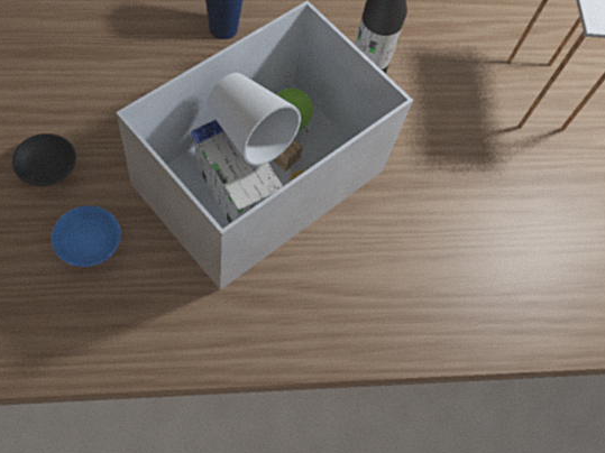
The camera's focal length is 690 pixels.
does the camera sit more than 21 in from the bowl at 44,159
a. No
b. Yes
b. Yes

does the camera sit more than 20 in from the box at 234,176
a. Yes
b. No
a. Yes

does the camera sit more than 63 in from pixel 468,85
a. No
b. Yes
a. No

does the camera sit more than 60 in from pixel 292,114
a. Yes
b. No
b. No

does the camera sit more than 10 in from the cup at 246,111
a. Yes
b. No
a. Yes

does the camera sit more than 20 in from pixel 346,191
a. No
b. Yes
b. Yes

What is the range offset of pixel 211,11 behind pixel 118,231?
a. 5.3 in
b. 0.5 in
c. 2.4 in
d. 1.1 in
a. 5.3 in

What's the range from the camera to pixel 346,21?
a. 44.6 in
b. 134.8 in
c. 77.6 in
a. 44.6 in

